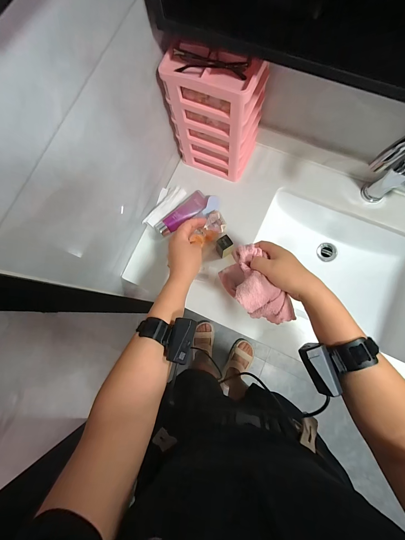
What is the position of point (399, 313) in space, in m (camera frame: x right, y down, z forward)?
(0.524, 0.115, 0.648)

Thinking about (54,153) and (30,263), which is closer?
(54,153)

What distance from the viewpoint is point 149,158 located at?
52.7 cm

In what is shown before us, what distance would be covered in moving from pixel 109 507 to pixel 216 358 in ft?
3.88

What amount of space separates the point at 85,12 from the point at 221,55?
0.703 ft

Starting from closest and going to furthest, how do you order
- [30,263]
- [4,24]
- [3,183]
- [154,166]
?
1. [4,24]
2. [3,183]
3. [30,263]
4. [154,166]

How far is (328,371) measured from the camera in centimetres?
33.4

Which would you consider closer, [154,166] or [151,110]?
[151,110]

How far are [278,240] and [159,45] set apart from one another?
0.63 meters

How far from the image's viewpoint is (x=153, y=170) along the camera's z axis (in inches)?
22.21

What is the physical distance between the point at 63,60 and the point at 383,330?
0.87 m

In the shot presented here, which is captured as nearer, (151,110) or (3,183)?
(3,183)

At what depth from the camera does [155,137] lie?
0.52 meters

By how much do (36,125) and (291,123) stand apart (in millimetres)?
565

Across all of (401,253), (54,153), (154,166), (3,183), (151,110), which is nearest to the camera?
(3,183)

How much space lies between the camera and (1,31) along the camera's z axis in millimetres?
216

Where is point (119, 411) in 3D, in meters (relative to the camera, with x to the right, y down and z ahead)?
(-0.107, 0.182, 0.314)

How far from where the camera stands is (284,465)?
32.4cm

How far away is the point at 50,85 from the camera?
10.77 inches

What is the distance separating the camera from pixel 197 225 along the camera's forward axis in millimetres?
534

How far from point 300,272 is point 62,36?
1.335ft

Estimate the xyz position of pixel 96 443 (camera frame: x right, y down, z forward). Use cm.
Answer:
(-12.1, 19.8, 27.9)

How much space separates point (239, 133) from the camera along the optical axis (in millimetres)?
471
